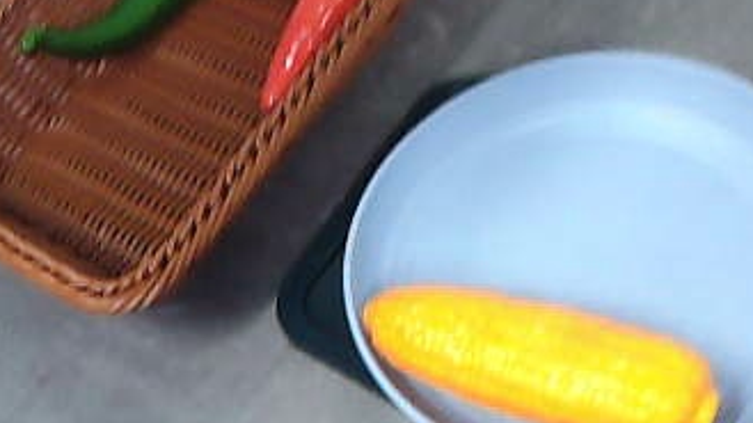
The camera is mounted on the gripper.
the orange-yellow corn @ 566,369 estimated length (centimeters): 14
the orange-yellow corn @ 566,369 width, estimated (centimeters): 5
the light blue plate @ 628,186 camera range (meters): 0.45
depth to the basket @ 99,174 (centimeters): 54
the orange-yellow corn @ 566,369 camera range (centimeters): 38
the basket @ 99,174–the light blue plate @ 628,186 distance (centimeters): 26
